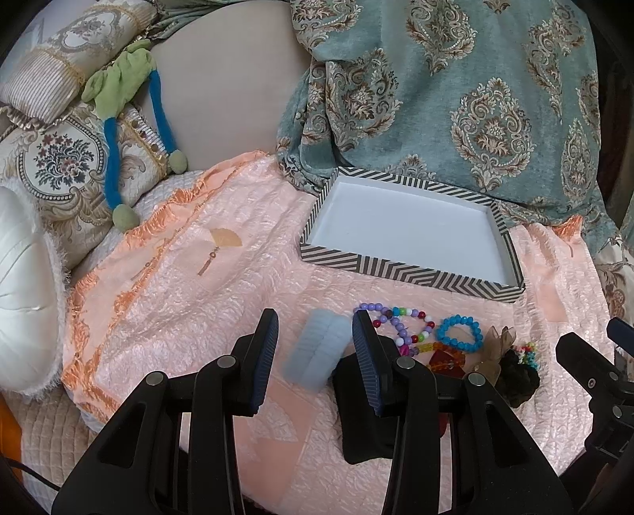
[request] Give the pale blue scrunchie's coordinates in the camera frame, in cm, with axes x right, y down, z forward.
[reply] 1.2, 7.1, 22.2
